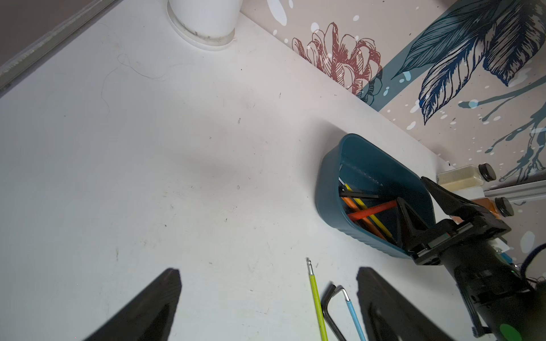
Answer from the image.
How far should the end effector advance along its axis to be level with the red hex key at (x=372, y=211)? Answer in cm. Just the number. 22.2
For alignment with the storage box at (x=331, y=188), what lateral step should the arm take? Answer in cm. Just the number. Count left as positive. -9.6
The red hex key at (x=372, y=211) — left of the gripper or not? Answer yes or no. No.
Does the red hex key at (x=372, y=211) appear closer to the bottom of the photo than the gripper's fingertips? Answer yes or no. No.
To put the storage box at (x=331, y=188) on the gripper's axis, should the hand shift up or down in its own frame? down
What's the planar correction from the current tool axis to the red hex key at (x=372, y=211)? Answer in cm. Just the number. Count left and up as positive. (-19.2, -14.4)
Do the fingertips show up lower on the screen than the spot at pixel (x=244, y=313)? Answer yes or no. No.
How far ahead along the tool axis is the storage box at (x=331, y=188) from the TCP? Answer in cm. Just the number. 19.0
